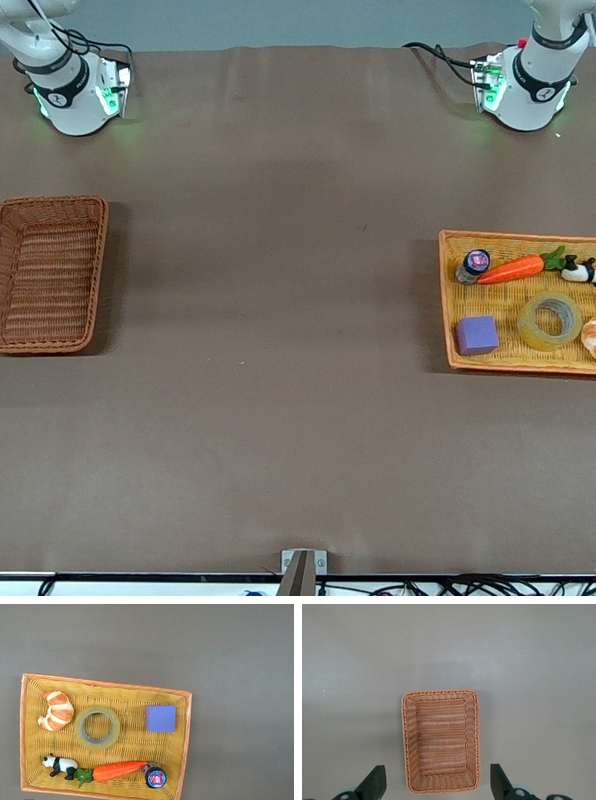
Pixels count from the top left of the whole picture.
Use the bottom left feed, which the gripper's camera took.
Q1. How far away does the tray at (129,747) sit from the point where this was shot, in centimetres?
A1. 59.6 cm

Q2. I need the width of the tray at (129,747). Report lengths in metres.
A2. 0.276 m

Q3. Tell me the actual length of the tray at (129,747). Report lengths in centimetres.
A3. 39.5 cm

